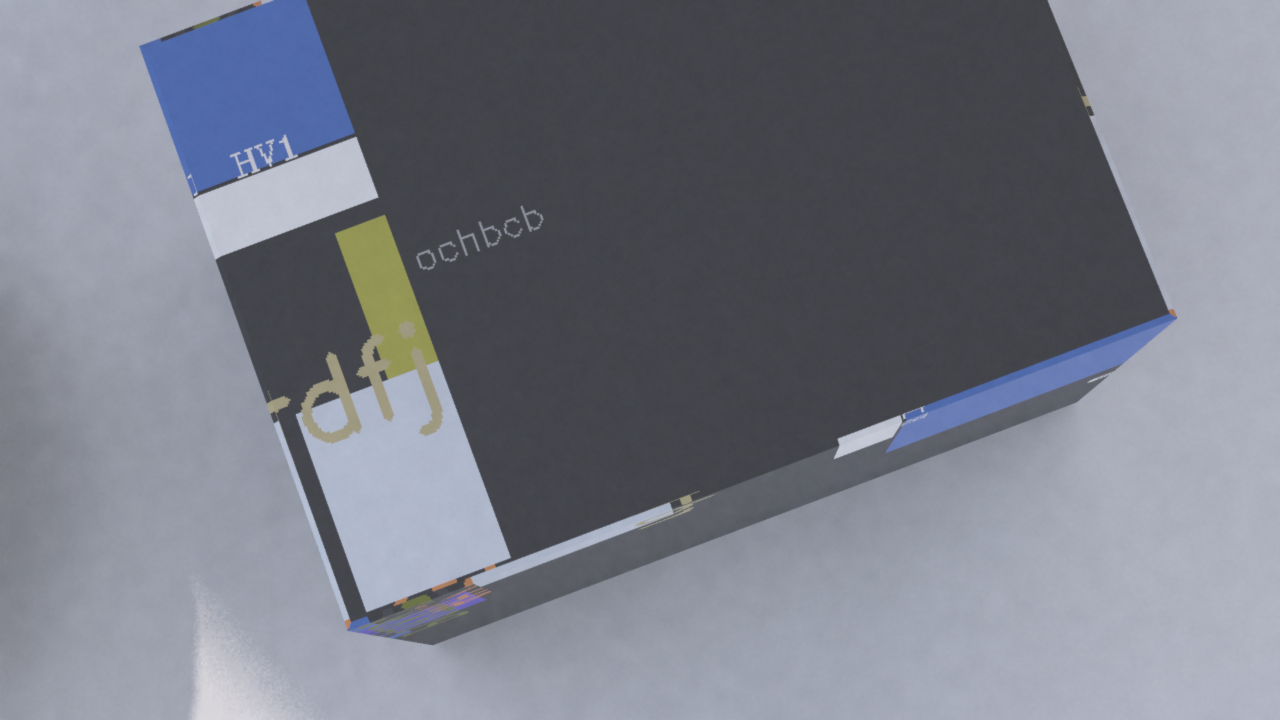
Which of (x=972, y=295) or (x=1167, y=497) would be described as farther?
(x=1167, y=497)

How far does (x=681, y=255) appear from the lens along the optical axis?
317mm

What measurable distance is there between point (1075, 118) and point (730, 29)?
0.143ft

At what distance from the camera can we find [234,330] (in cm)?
41.3

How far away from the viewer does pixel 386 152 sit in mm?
320

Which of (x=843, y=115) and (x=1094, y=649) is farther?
(x=1094, y=649)

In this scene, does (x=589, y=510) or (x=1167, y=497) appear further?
(x=1167, y=497)

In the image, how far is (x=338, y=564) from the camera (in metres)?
0.31

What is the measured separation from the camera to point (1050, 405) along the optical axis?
38.9 centimetres

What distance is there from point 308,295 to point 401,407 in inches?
0.71

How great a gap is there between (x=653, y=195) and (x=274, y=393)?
0.05 m

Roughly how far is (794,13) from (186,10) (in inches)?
5.35

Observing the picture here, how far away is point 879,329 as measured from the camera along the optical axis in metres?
0.32

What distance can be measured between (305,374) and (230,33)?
0.04 m

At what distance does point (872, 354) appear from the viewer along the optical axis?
0.32 metres

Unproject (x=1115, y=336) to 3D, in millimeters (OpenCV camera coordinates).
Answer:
(58, -3, 315)

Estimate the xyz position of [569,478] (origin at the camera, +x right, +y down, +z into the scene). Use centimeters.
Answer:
(-0.9, 1.4, 31.4)

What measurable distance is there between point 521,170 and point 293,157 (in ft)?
0.09

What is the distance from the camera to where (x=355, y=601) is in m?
0.31

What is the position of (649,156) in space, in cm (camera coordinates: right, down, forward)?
(0.1, -2.5, 31.9)

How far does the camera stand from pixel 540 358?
316 mm
